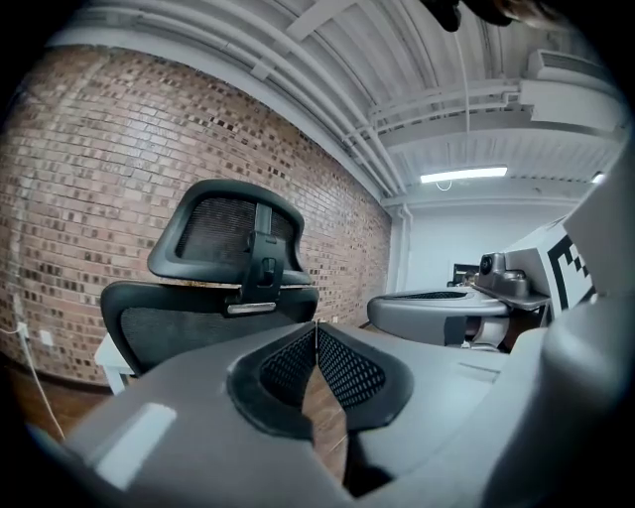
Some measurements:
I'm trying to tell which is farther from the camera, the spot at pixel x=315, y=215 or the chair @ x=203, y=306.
the spot at pixel x=315, y=215
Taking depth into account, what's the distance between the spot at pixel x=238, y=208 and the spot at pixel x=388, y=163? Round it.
~7 ft
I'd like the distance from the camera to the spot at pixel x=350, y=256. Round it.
~7 ft
